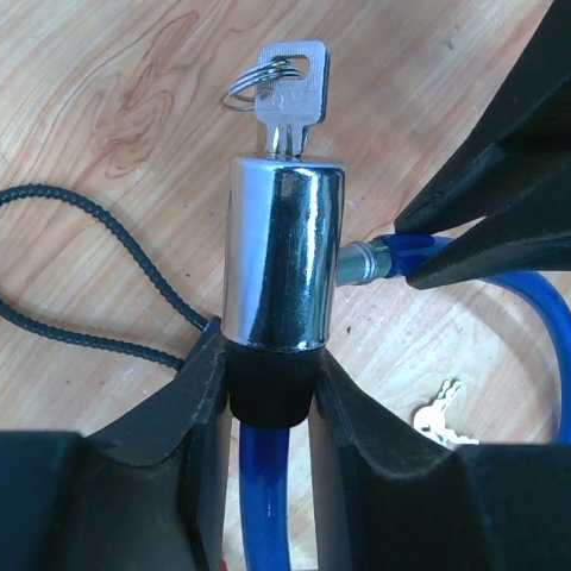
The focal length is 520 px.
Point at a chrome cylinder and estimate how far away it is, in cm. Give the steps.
Position in the image: (286, 207)
Edge pixels: (277, 351), (288, 161)
Size in pixels = √((288 − 277)² + (351 − 161)²) = 190 px
Actual size ≈ 3.9 cm
Distance from the camera = focal length × actual size ÷ size in pixels = 520 × 3.9 ÷ 190 = 10.7 cm
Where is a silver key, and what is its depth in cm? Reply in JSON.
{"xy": [289, 101], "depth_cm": 10.7}
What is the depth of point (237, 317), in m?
0.11
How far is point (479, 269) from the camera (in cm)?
12.9
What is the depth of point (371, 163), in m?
0.24
